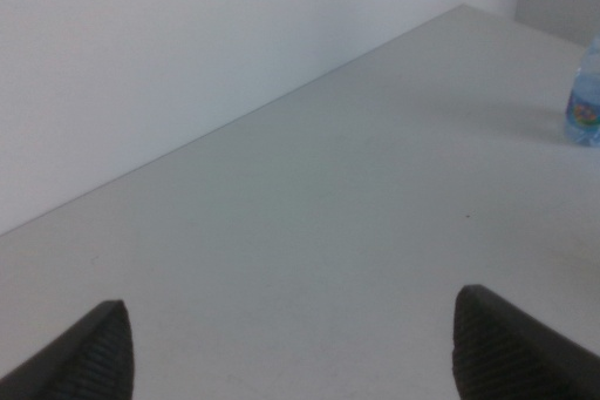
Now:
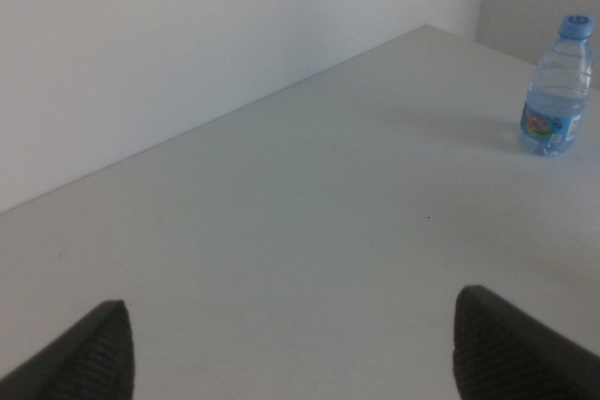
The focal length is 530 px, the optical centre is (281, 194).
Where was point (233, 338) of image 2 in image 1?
[265, 342]
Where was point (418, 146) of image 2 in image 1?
[456, 136]
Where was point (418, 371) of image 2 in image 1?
hidden
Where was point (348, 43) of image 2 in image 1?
[380, 28]
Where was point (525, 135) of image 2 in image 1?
[571, 124]
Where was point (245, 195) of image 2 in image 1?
[275, 191]
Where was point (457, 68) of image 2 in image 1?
[496, 52]
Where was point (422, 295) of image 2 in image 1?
hidden
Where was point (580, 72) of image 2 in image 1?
out of view
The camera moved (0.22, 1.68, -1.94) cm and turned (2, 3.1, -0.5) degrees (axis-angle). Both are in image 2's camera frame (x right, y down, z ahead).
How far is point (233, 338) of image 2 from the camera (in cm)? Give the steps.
In image 1: (265, 342)
Lens distortion: small
With the camera's turn undone = (265, 342) rotated by (-2, -3.1, 0.5) degrees = (235, 362)
Parallax in y = 362 − 338 = 24 px
Pixels from centre = 362 − 194 = 168 px
Depth = (focal length × move down − pixels from centre × move ahead) ÷ parallax = (530 × 1.68 − 168 × (-1.94)) ÷ 24 = (890.4 − (-325.92)) ÷ 24 = 1216.32 ÷ 24 = 50.7 cm
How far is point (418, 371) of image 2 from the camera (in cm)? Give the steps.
In image 1: hidden, so can't triangulate
Depth by eye ≈ 45.5 cm
